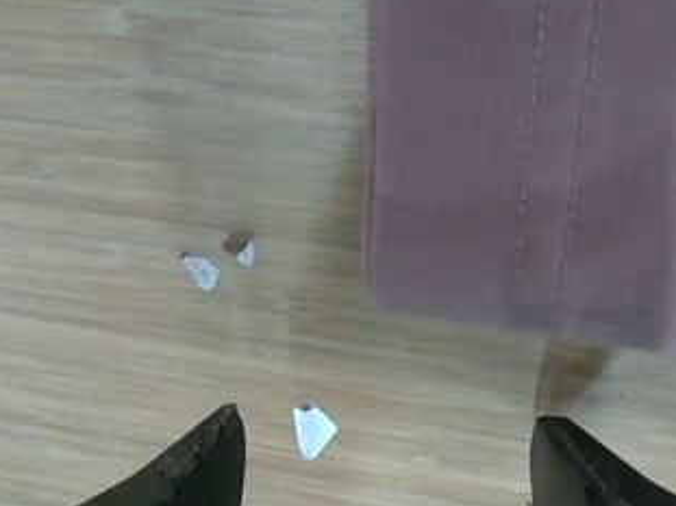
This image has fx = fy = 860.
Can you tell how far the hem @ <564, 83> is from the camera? Roughly 11.4 centimeters
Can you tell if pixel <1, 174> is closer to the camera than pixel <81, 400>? Yes
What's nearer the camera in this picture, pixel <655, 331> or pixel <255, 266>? Pixel <655, 331>
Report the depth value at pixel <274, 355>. Roughly 16.2 centimeters
